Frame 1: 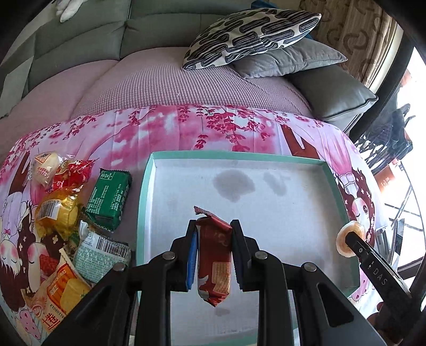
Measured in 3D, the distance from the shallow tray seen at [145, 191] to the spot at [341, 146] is forty-five centimetres.
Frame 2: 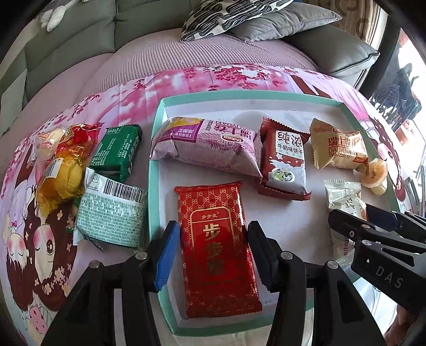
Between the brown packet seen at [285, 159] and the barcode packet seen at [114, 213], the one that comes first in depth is the barcode packet.
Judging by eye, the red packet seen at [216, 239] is twelve centimetres from the camera.
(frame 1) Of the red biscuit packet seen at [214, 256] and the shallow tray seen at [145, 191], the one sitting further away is the shallow tray.
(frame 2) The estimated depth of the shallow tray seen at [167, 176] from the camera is fifteen centimetres.
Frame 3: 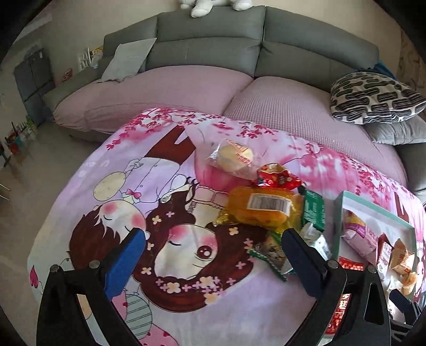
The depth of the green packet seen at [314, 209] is nineteen centimetres.
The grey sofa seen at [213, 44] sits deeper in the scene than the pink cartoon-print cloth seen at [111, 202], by forty-six centimetres.
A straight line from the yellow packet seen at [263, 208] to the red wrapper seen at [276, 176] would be seven centimetres long.
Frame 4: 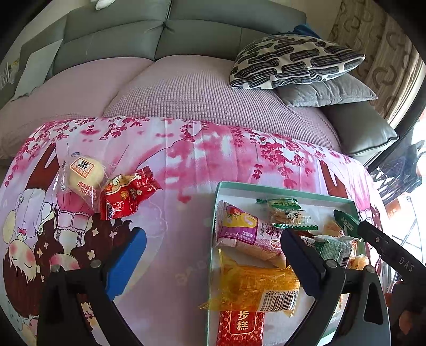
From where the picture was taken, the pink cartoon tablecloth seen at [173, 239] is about eighteen centimetres away.
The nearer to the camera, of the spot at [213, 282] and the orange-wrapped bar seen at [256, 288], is the orange-wrapped bar seen at [256, 288].
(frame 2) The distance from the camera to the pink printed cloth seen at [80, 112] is twenty-one centimetres.
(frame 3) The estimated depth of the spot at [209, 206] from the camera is twenty-three centimetres.
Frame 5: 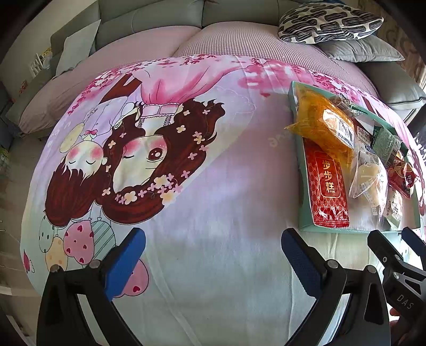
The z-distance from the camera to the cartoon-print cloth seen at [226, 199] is sixteen centimetres.
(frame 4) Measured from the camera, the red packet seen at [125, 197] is seventeen centimetres away.
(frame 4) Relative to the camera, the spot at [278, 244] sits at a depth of sixteen centimetres.
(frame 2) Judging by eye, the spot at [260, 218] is thirteen centimetres from the camera.
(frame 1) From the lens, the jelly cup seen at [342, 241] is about fifteen centimetres away.
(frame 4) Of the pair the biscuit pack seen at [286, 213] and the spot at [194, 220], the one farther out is the spot at [194, 220].
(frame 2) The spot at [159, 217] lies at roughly thirteen centimetres from the camera.
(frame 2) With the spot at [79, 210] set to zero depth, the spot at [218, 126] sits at four centimetres.
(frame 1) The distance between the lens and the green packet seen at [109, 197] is sixteen centimetres.
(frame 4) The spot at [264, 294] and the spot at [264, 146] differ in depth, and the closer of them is the spot at [264, 294].
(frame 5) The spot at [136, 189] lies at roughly seventeen centimetres from the camera.
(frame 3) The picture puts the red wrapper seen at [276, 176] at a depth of twenty-two centimetres.
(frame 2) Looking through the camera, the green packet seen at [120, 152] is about fourteen centimetres away.
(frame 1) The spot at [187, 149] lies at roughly twenty-four centimetres from the camera.
